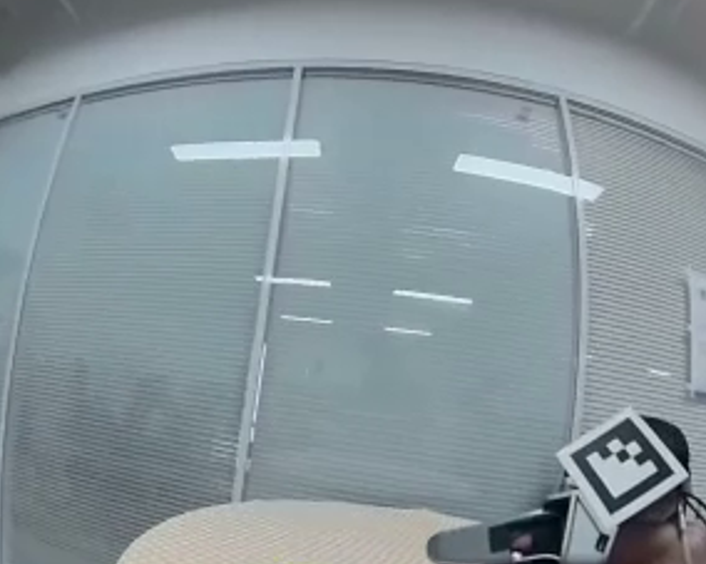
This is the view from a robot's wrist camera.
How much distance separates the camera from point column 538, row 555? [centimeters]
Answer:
19.8 centimeters
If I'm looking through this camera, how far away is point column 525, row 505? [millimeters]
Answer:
1083 millimeters
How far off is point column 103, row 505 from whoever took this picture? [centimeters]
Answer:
98.8 centimeters
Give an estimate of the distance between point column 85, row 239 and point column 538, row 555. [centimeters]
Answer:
170.3 centimeters
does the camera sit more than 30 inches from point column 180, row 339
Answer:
yes
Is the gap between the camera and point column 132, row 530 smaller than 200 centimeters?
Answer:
yes
